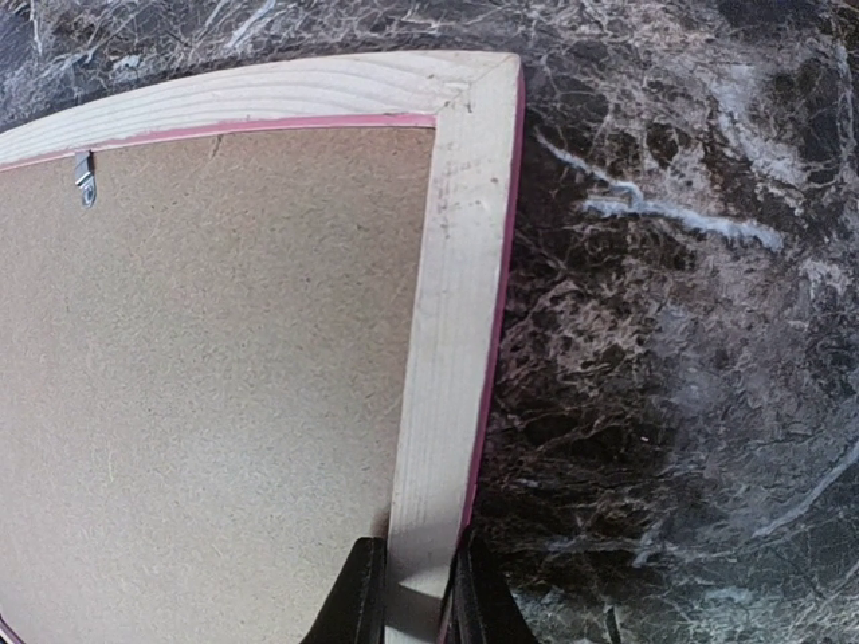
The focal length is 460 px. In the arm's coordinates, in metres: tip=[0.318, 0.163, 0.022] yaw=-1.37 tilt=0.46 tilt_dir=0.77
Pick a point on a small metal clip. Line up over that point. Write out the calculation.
Small metal clip: pixel (85, 171)
Where the gripper would land: (426, 541)
Error right in the image ≈ -0.113 m
Error up in the image ≈ 0.101 m
Image right, in the arm's axes = (cos(yaw), sin(yaw)) = (cos(-1.37), sin(-1.37)) = (0.199, -0.980)
Image up, in the arm's axes = (-sin(yaw), cos(yaw)) = (0.980, 0.199)
Move = error right × image right + error up × image up = -0.113 × (0.199, -0.980) + 0.101 × (0.980, 0.199) = (0.076, 0.131) m
Target = tip + move = (0.318, 0.163) + (0.076, 0.131) = (0.394, 0.294) m
Distance to move = √(0.076² + 0.131²) = 0.151 m
Lined up before the move (within 0.02 m)? 0.151 ≥ 0.02, so no
